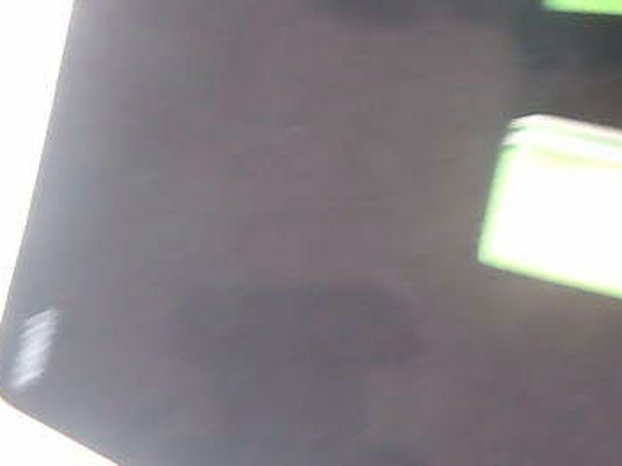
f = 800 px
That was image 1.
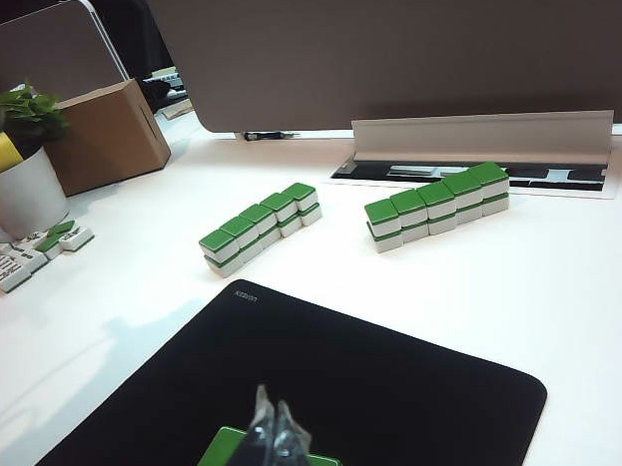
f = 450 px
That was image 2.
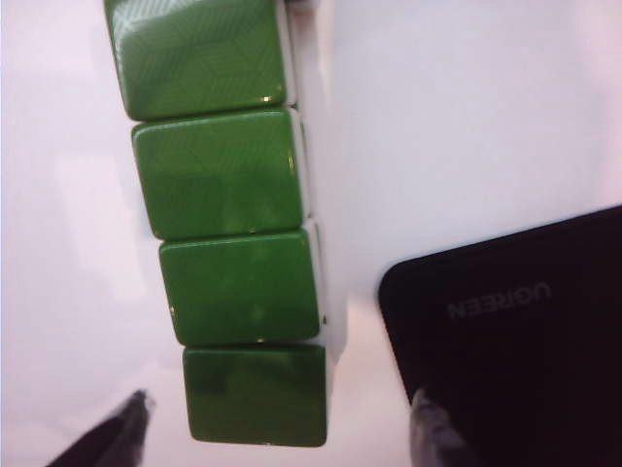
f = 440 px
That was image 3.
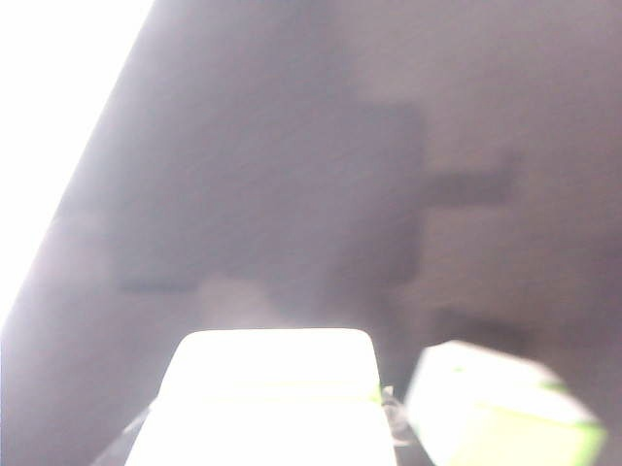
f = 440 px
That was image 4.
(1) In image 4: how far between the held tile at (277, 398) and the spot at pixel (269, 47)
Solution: 4.7 inches
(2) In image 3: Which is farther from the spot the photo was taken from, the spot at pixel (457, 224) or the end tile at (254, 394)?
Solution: the spot at pixel (457, 224)
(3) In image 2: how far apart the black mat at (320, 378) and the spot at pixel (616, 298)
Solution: 10.5 inches
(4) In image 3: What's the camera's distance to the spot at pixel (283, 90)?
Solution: 4.4 inches
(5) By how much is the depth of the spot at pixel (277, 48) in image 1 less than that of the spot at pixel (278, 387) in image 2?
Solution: 6.1 inches
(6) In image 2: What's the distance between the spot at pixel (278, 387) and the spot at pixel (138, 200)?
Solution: 23.0 inches
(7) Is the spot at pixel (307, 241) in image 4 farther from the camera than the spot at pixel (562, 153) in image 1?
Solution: no
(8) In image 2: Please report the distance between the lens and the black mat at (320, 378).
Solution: 16.0 inches
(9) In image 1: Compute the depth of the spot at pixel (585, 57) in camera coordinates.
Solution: 9.0 inches
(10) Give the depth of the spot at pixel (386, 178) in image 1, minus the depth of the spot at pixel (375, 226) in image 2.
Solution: -10.0 inches
